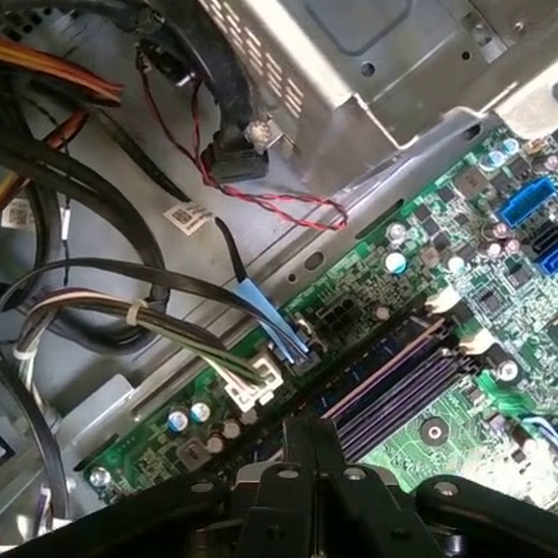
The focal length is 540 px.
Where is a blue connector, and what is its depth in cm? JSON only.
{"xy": [534, 195], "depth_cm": 20.7}
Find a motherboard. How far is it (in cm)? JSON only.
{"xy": [504, 338], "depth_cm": 21.6}
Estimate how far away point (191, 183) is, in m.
0.22
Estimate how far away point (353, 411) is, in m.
0.21
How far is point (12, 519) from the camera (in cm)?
20.9
